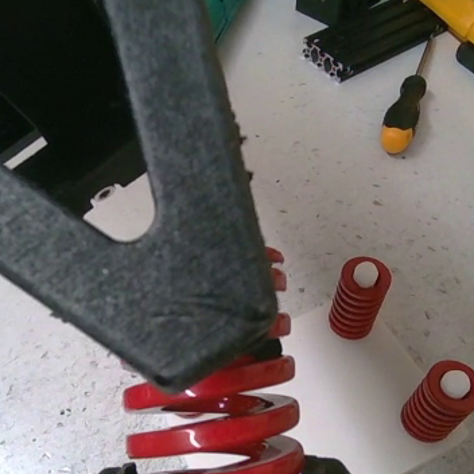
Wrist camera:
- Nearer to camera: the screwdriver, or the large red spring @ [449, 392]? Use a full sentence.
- Checking the screwdriver against the large red spring @ [449, 392], the one with less depth is the large red spring.
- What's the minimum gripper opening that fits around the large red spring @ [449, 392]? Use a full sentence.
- A gripper closing on the large red spring @ [449, 392] needs an opening of about 3 cm.
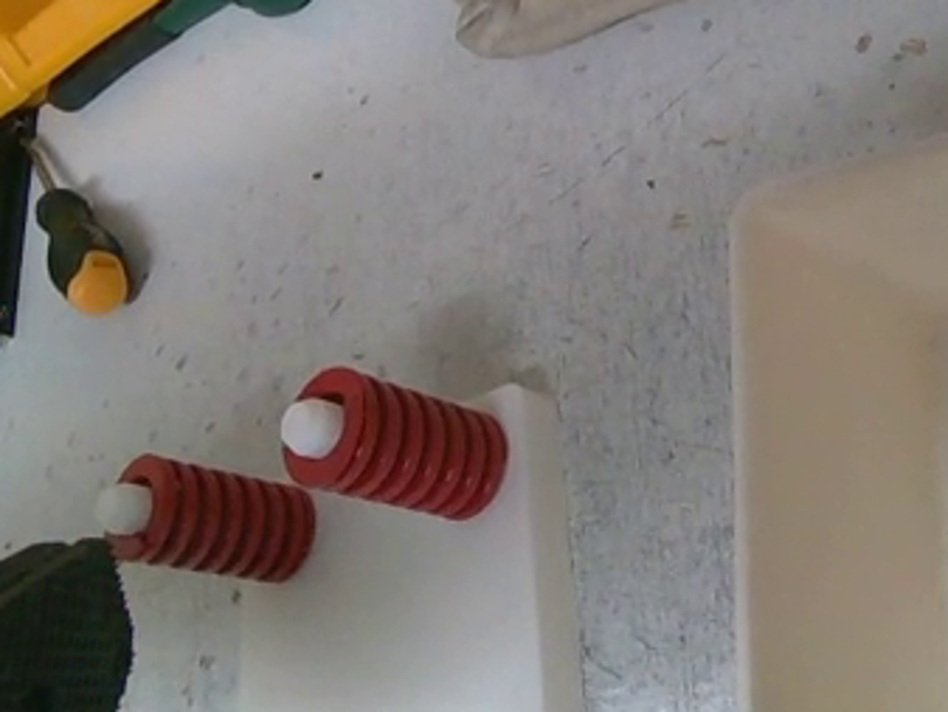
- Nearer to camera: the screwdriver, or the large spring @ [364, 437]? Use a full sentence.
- Checking the screwdriver against the large spring @ [364, 437], the one with less depth is the large spring.
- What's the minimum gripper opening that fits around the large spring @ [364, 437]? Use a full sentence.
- A gripper closing on the large spring @ [364, 437] needs an opening of about 3 cm.
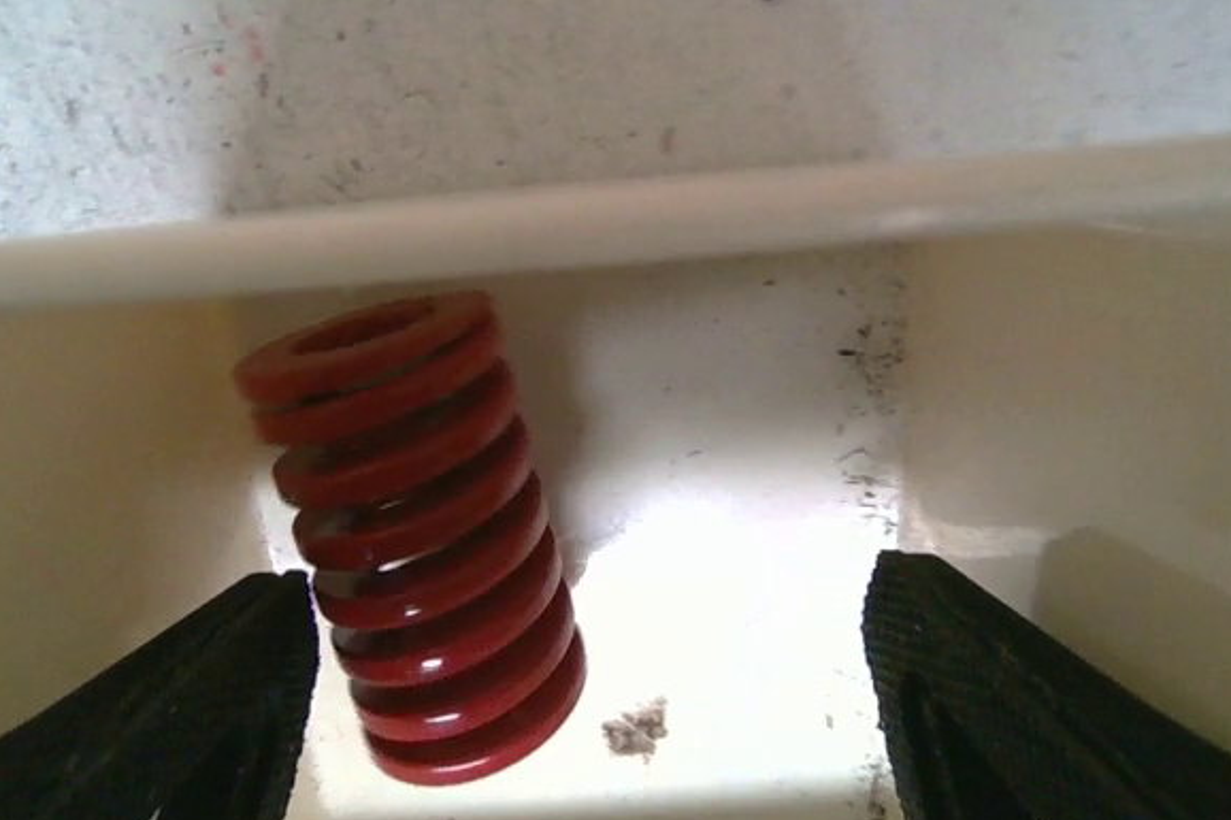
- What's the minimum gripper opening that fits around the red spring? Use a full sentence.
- A gripper closing on the red spring needs an opening of about 3 cm.
